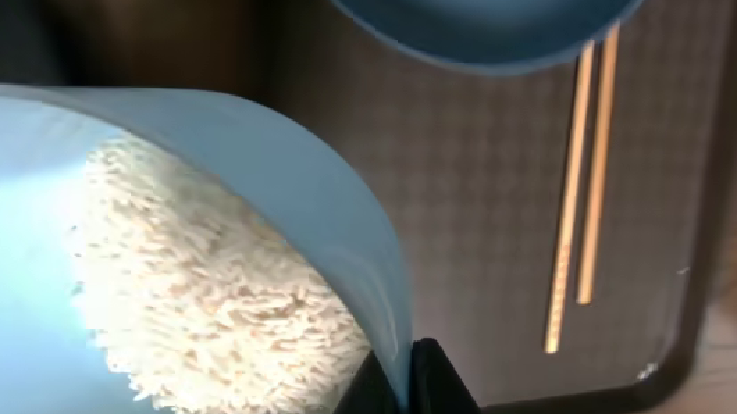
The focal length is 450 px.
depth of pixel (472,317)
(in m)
0.267 m
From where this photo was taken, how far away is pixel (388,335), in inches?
3.0 in
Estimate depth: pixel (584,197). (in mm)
264 mm
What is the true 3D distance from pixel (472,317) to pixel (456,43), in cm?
15.6 cm
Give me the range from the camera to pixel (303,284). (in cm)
10.5 cm
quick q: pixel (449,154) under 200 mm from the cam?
no
